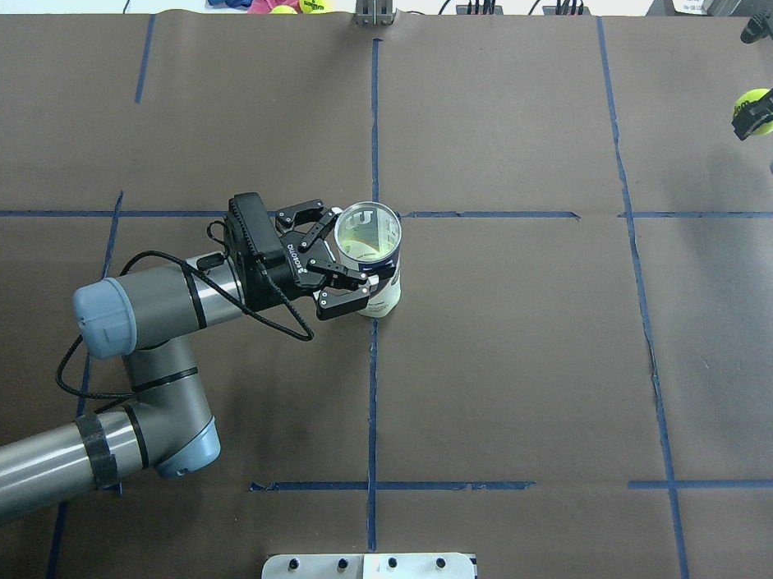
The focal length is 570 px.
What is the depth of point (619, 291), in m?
0.854
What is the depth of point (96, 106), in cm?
97.0
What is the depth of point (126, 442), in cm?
60.9
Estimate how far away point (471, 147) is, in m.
0.940
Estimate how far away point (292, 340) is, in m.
0.823
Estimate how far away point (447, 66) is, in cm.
99.7
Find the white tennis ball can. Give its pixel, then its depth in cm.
(369, 234), 74.0 cm
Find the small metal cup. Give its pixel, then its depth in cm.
(717, 1), 107.8 cm
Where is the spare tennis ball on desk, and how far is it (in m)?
(312, 0), 1.121 m
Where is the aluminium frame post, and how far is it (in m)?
(374, 6), 0.990 m
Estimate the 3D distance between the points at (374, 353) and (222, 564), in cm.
33.1
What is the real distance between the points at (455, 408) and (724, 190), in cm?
56.6
